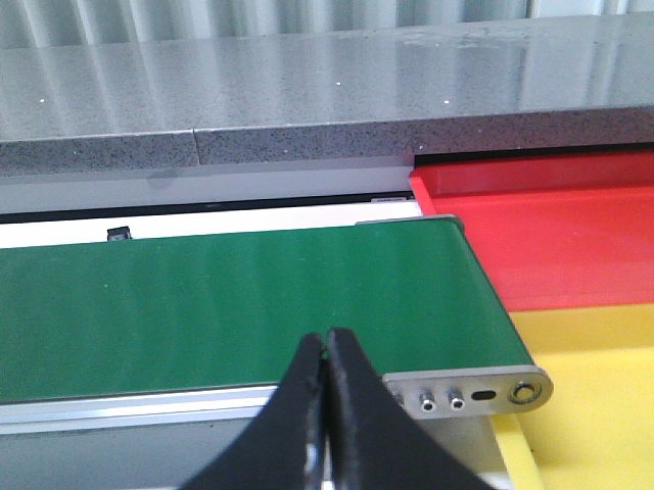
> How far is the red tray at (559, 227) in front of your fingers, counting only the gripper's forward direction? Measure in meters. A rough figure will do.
0.36
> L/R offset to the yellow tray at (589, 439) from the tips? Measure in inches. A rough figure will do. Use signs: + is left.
-6
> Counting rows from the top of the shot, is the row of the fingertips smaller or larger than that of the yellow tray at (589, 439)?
smaller
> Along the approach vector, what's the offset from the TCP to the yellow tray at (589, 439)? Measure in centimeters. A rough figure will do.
13
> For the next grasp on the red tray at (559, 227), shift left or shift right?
right
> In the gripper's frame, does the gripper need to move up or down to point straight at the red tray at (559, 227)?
down
